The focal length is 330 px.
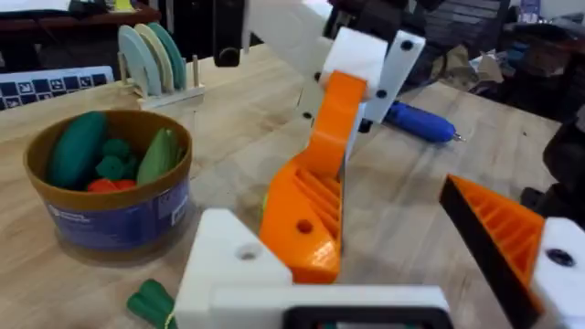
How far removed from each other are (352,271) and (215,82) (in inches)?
19.24

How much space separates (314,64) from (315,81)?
13 mm

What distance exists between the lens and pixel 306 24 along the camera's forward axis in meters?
0.253

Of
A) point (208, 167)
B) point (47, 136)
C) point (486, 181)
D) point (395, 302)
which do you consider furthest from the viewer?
point (486, 181)

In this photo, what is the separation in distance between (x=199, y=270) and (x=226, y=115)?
0.498 m

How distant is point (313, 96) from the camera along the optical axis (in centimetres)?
25.7

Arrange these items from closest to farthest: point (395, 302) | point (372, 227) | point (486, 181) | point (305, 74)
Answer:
point (395, 302), point (305, 74), point (372, 227), point (486, 181)

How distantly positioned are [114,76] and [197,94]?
1.026 m

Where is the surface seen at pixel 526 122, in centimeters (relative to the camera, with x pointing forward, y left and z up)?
(76.2, -54.0, 10.3)

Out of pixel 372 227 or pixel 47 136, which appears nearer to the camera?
pixel 47 136

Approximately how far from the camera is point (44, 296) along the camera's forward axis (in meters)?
0.281

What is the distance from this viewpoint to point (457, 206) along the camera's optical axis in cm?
15.3

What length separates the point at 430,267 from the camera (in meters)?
0.369

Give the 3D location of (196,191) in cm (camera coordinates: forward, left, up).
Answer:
(41.3, 11.6, -2.9)

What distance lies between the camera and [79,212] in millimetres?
260

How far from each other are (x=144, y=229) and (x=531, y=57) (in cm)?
205.4

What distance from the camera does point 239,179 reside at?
0.445m

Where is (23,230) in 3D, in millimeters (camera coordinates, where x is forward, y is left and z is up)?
(330, 265, -62)

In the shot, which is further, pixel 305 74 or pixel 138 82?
pixel 138 82

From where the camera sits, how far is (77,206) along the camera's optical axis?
0.256m

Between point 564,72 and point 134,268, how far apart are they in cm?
211.3

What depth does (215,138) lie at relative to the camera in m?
0.518

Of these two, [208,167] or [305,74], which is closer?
[305,74]
